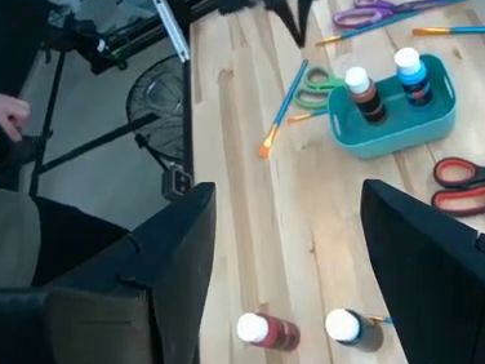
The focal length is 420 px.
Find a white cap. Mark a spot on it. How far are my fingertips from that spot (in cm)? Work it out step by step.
Where the fingertips would meet: at (297, 202), depth ~ 10.9 cm
White cap: at (343, 328), depth ~ 38.9 cm
Forward = object depth - fingertip depth = 38.9 - 10.9 = 28.0 cm
Right of the fingertips ~ 7.0 cm
Down from the fingertips ~ 16.6 cm
Distance = sqrt(forward**2 + right**2 + down**2) = sqrt(28.0**2 + 7.0**2 + 16.6**2) = 33.3 cm
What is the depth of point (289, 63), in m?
0.729
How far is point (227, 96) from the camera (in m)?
0.767
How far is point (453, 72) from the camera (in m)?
0.570
